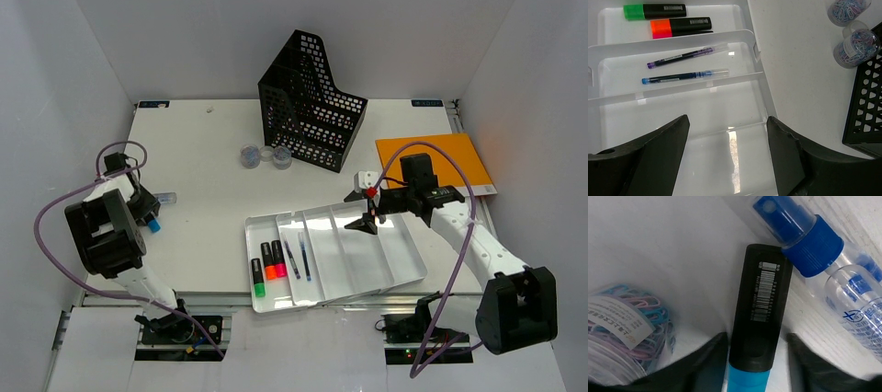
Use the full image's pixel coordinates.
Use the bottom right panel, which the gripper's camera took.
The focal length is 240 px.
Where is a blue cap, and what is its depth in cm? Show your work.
Position in the image: (747, 387)
Endpoints: (728, 383), (765, 389)
Apparent size = sqrt((765 - 728)**2 + (389 - 383)**2) = 37 px
Physical size ~ 2.4 cm
Depth = focal length * physical size / apparent size = 240 * 2.4 / 37 = 15.6 cm
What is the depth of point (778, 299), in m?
0.122
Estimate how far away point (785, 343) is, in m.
0.154
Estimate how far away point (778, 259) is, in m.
0.112
